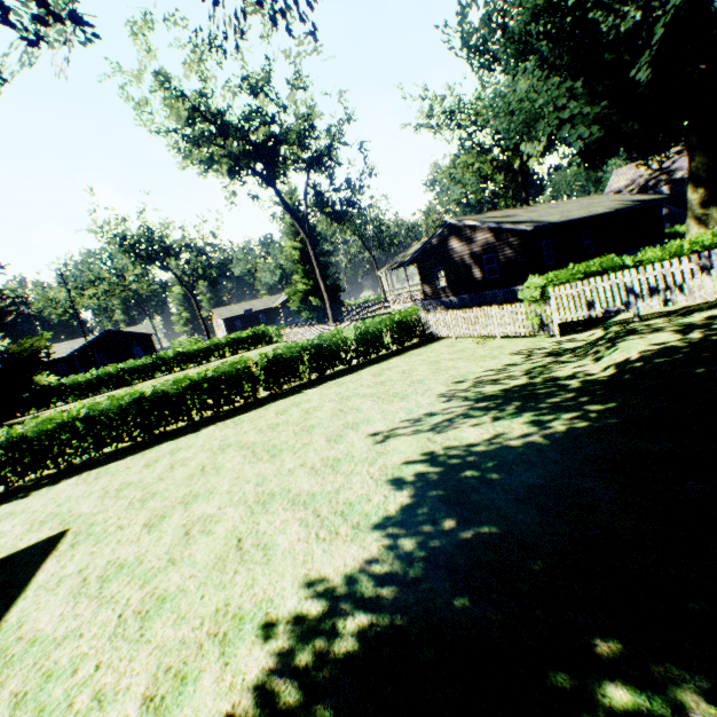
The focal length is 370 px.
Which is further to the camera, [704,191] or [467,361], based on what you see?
[704,191]

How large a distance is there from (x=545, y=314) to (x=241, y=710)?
13348mm

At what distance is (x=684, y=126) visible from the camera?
25561 mm

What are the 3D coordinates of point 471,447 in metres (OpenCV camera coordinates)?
(2.11, 1.66, 6.85)

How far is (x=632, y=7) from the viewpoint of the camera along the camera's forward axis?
47.6 ft

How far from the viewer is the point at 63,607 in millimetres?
5199

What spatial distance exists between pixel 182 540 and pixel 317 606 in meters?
3.22

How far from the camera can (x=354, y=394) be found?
40.5 ft

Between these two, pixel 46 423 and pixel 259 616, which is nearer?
pixel 259 616

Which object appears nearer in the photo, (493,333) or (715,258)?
(715,258)

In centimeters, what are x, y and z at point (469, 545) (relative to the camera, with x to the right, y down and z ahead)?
(135, 229, 447)

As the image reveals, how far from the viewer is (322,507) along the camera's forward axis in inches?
239

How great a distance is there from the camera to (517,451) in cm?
631

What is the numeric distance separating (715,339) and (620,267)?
8.90 m

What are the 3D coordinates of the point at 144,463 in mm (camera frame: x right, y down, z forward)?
(-6188, 3044, 10626)

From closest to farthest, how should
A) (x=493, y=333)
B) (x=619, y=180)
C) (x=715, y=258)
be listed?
(x=715, y=258)
(x=493, y=333)
(x=619, y=180)

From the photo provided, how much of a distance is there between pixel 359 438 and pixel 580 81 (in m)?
26.5

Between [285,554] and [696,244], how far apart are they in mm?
22145

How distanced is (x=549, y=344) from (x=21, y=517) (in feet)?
51.7

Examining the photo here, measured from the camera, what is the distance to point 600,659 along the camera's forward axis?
2.95 metres

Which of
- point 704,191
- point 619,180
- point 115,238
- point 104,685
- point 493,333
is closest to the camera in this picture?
point 104,685

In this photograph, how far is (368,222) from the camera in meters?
64.5

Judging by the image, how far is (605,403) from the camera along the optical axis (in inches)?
285
